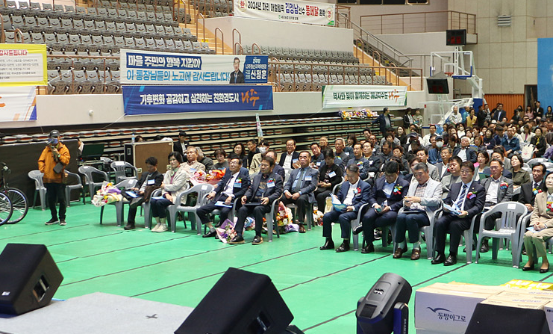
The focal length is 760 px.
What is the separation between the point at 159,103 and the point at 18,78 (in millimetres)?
3502

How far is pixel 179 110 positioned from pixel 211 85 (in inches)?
43.7

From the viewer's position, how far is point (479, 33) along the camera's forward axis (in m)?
28.5

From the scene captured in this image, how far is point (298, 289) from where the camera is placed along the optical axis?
24.5ft

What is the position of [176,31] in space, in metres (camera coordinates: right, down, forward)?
(-2.63, -3.54, 19.89)

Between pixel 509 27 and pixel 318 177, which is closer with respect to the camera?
pixel 318 177

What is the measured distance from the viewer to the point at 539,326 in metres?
3.65

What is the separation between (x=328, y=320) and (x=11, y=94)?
920 centimetres

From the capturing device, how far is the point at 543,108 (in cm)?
2735

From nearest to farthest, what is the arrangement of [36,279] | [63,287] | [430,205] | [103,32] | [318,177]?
[36,279] < [63,287] < [430,205] < [318,177] < [103,32]

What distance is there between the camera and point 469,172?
9083 millimetres

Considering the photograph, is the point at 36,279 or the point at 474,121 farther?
the point at 474,121

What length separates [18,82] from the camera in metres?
13.5

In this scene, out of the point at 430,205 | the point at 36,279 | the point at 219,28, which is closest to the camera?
the point at 36,279

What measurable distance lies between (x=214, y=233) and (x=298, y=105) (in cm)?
973

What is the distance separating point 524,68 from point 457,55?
7.95 ft

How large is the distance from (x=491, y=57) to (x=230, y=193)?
64.9ft

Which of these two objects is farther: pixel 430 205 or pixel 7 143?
pixel 7 143

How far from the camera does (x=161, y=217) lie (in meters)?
11.5

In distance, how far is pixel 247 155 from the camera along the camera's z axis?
1610 cm

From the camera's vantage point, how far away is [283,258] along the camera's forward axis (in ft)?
29.8

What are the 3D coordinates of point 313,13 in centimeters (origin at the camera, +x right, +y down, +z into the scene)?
(112, -472, 2365)

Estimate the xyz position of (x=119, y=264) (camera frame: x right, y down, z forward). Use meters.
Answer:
(-1.79, 1.11, 8.55)
